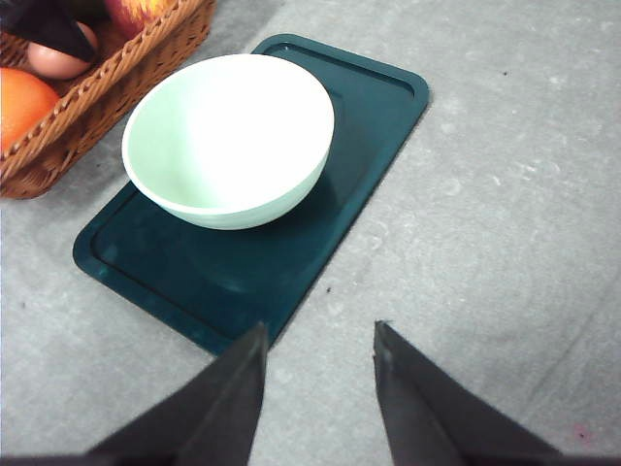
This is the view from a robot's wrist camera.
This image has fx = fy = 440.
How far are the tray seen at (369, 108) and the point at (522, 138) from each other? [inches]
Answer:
They're about 5 inches apart.
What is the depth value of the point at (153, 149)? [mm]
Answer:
I'd estimate 294 millimeters.
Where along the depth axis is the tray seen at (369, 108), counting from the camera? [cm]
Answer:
Looks like 36 centimeters.
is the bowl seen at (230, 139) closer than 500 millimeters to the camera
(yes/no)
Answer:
Yes.
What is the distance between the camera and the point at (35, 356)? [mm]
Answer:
I'd say 277 millimeters.
